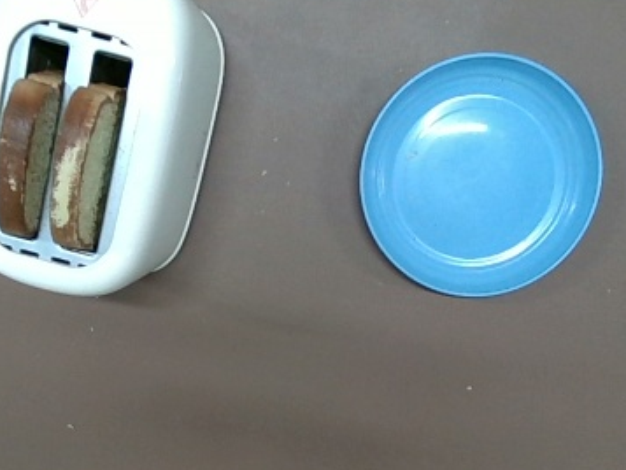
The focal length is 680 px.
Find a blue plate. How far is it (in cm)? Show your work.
Location: (483, 151)
Endpoints: (394, 262), (569, 87)
Size in pixels = √((569 − 394)² + (262 − 87)²) = 247 px
Real size ≈ 19.7 cm
Depth = focal length × real size / size in pixels = 680 × 19.7 / 247 = 54.2 cm
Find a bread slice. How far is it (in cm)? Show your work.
Location: (23, 162)
Endpoints: (11, 234), (36, 74)
Size in pixels = √((36 − 11)² + (234 − 74)²) = 162 px
Real size ≈ 10.1 cm
Depth = focal length × real size / size in pixels = 680 × 10.1 / 162 = 42.4 cm
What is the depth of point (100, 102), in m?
0.411
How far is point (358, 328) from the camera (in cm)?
62.3
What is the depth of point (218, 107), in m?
0.586
